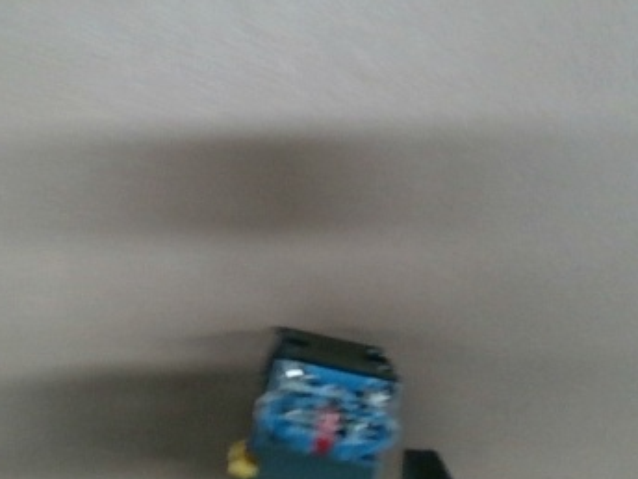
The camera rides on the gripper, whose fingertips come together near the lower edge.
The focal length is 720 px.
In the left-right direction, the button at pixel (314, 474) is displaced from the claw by 2.8 cm right.
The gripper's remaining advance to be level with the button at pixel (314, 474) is 2.3 cm.
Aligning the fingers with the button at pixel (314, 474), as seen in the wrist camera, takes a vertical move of 1.3 cm down.
